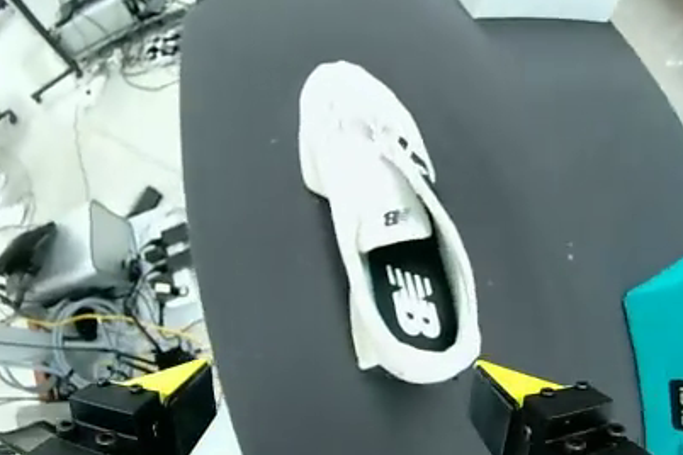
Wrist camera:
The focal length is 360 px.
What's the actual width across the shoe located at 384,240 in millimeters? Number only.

73

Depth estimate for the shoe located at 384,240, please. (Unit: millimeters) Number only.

229

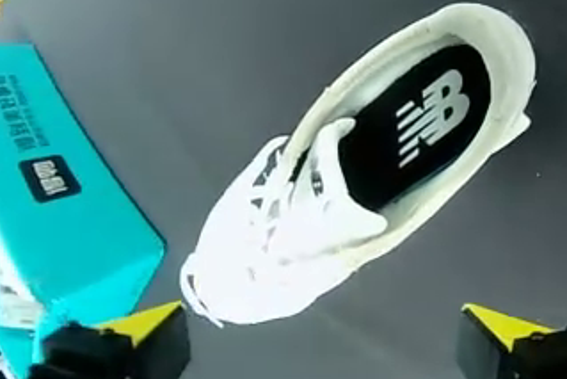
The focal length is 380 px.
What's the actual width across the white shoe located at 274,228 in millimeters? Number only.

76

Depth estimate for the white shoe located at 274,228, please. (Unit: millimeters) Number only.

205

